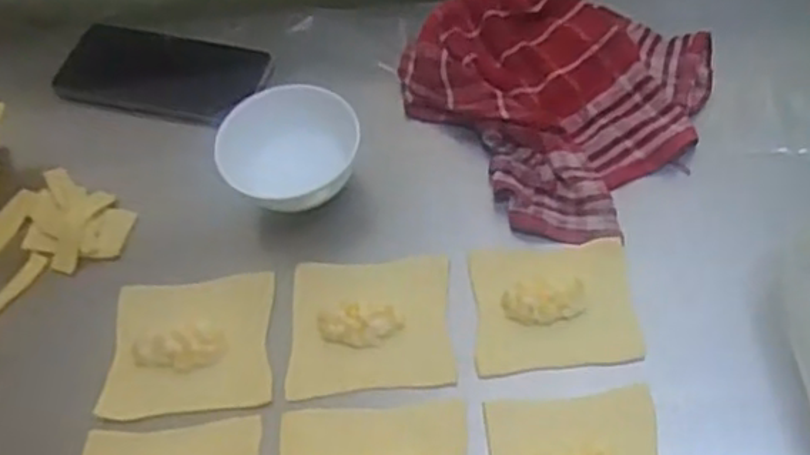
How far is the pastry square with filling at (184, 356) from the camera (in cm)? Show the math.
Edges: (98, 397), (272, 397)
True size ≈ 11.6 cm
Size in pixels = 272 − 98 = 174 px
Focal length ≈ 830 px
Depth = focal length × true size ÷ size in pixels = 830 × 11.6 ÷ 174 = 55.3 cm
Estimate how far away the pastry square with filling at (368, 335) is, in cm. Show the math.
Edges: (286, 370), (456, 370)
True size ≈ 11.5 cm
Size in pixels = 456 − 286 = 170 px
Depth = focal length × true size ÷ size in pixels = 830 × 11.5 ÷ 170 = 56.1 cm
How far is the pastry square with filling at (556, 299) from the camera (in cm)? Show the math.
Edges: (474, 348), (641, 331)
True size ≈ 11.5 cm
Size in pixels = √((641 − 474)² + (348 − 331)²) = 168 px
Depth = focal length × true size ÷ size in pixels = 830 × 11.5 ÷ 168 = 56.8 cm
